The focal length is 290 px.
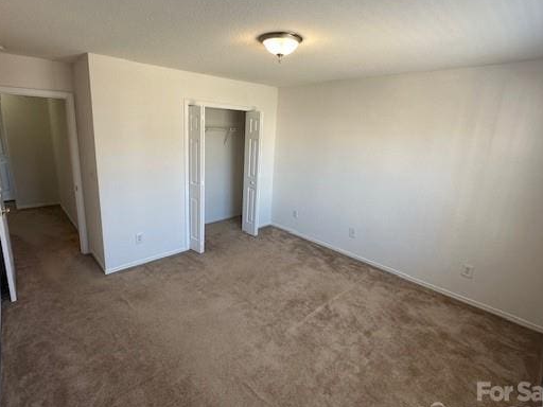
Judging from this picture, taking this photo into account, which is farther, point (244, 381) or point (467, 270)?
point (467, 270)

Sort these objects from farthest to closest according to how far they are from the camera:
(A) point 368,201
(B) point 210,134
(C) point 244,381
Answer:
(B) point 210,134 → (A) point 368,201 → (C) point 244,381

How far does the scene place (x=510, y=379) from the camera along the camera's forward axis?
230cm

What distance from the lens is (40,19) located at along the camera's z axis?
1693 mm

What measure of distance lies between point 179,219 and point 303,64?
242 centimetres

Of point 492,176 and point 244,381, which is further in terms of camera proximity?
point 492,176

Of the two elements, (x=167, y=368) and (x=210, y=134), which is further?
(x=210, y=134)

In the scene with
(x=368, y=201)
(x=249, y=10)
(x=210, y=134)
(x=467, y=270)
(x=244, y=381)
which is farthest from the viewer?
(x=210, y=134)

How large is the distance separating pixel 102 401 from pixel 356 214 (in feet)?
10.6

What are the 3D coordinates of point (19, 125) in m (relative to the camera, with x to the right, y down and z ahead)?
(-4.69, -1.45, 4.91)

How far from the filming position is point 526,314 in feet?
9.57

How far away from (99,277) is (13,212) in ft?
11.1

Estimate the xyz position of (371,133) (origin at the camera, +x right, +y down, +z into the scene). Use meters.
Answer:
(1.21, -0.87, 3.60)

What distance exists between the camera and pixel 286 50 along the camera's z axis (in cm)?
203

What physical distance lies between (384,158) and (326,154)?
2.65 ft

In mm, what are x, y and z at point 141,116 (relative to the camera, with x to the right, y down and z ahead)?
(-1451, -976, 3044)

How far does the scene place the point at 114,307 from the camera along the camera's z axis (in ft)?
8.63

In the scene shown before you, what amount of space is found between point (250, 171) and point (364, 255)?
6.62ft

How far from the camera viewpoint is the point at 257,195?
4.49m

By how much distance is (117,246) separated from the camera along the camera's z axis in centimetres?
318

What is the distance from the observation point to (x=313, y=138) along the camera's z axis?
418cm

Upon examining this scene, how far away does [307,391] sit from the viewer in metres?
2.02

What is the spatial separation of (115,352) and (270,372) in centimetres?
118
